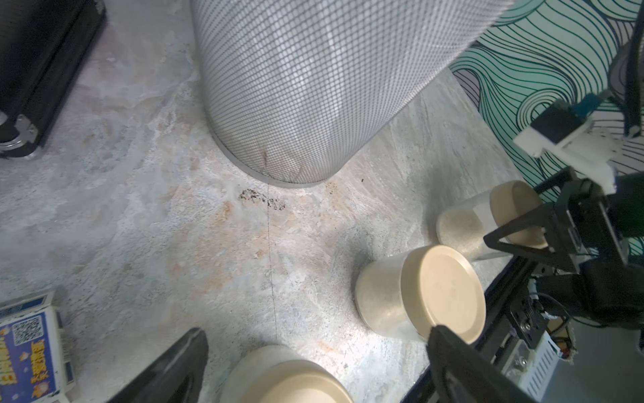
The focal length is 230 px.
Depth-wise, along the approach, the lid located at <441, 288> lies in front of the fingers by 8.7 cm.
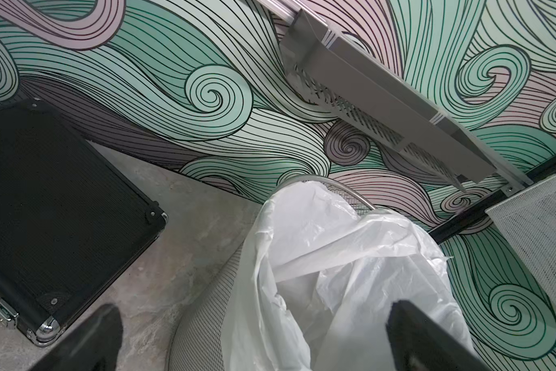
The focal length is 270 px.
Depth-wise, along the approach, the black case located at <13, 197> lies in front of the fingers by 22.5 cm.
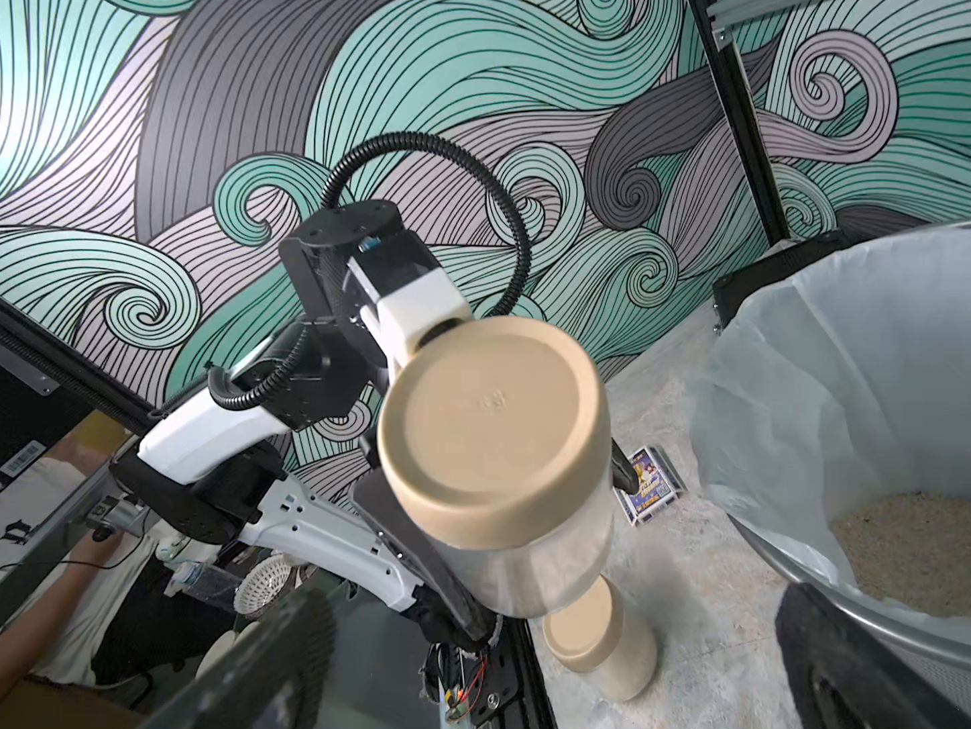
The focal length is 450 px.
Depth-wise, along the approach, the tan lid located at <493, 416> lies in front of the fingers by 6.1 cm.
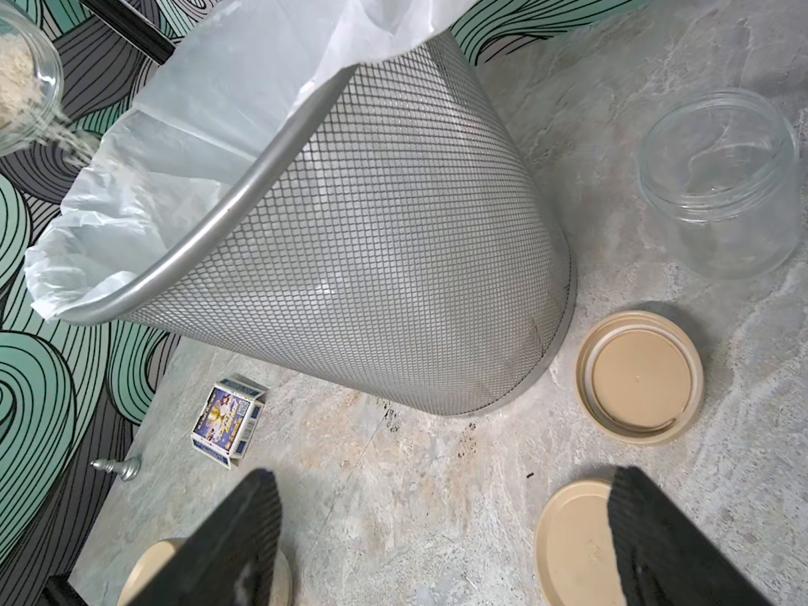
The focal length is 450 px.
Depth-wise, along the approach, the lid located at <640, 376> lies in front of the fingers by 17.9 cm.
